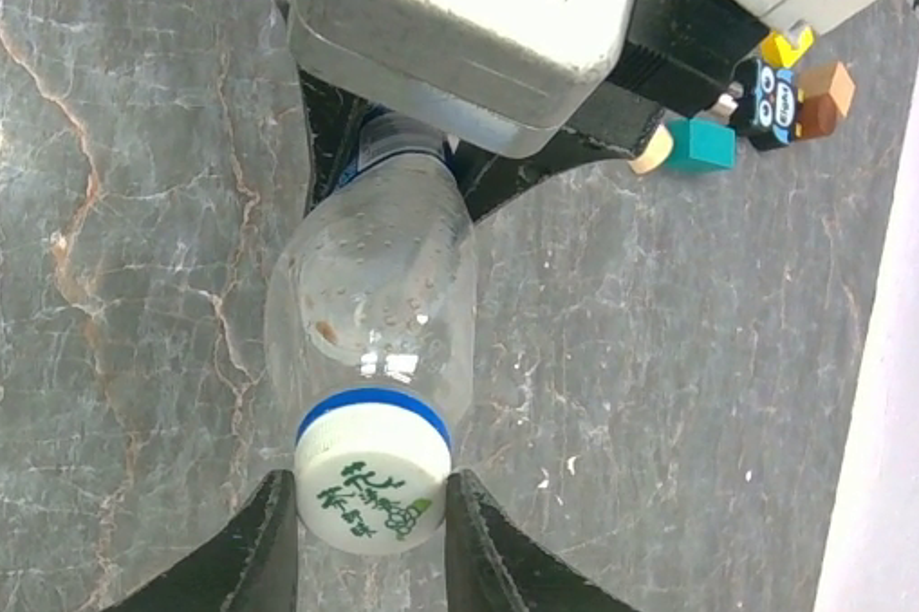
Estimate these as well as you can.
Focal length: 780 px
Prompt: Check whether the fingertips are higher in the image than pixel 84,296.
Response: No

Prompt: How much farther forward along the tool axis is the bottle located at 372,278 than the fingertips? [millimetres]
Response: About 42 mm

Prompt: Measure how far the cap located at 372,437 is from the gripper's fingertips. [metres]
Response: About 0.013 m

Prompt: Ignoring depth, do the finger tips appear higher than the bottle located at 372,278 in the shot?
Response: No

